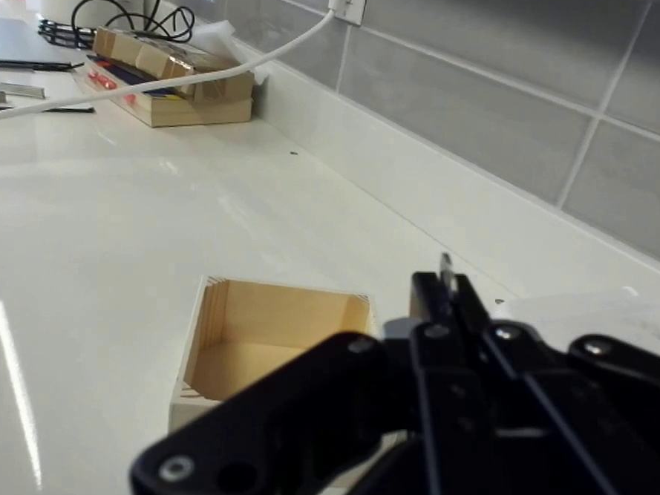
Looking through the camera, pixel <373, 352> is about 12 cm away.
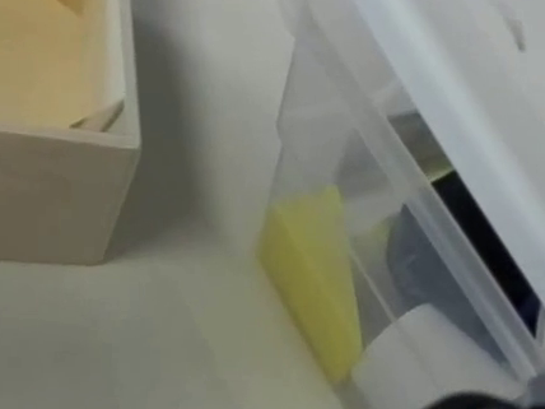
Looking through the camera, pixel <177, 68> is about 39 cm away.
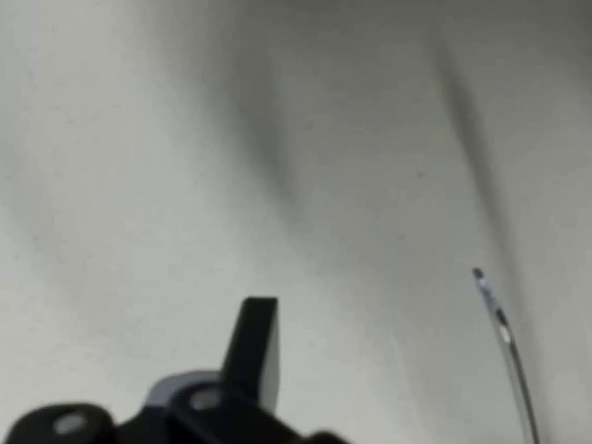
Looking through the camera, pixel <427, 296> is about 21 cm away.
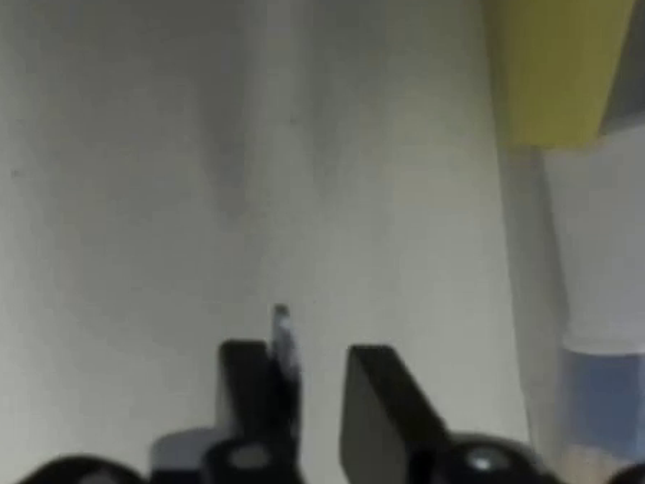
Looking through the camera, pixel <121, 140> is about 21 cm away.
